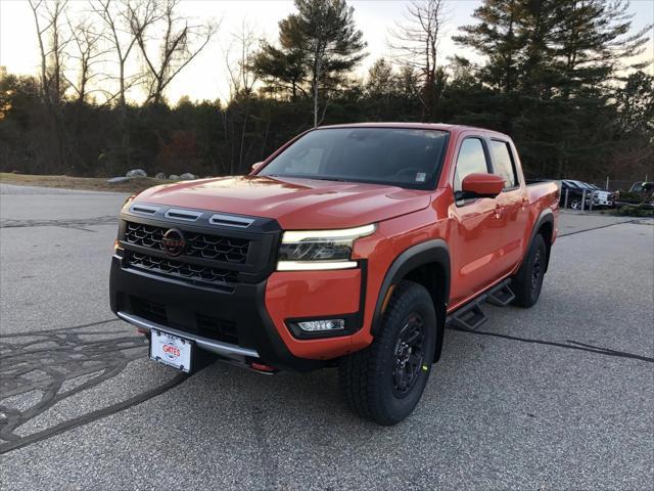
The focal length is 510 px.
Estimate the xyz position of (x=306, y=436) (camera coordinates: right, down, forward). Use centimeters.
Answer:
(-12, 107, 287)

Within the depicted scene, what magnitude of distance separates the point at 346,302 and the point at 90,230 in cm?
899

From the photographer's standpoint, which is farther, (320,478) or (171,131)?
(171,131)

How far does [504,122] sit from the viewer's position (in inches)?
1399

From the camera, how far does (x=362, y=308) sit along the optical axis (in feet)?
8.32

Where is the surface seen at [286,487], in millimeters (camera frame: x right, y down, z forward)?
(-193, 1154, 2430)

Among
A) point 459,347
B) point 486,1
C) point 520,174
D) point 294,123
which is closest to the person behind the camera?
point 459,347

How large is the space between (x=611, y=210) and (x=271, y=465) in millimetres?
26989

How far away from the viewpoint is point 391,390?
9.40 feet

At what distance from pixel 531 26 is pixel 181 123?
3075 cm

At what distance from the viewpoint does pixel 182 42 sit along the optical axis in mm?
42156

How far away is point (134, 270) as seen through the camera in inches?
114

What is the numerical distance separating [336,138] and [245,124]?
1750 inches

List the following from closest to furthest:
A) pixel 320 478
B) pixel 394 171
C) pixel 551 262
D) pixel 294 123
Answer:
pixel 320 478
pixel 394 171
pixel 551 262
pixel 294 123

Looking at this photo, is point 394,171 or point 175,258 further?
point 394,171

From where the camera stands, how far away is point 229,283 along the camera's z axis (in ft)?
8.16

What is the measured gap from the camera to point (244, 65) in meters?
43.6

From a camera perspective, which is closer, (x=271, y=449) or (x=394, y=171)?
(x=271, y=449)

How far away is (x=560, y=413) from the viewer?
3244 mm

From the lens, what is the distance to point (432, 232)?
310cm

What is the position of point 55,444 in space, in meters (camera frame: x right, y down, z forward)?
(-1.43, 1.04, 2.67)

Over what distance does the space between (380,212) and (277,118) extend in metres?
42.9

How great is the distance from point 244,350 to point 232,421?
715 millimetres
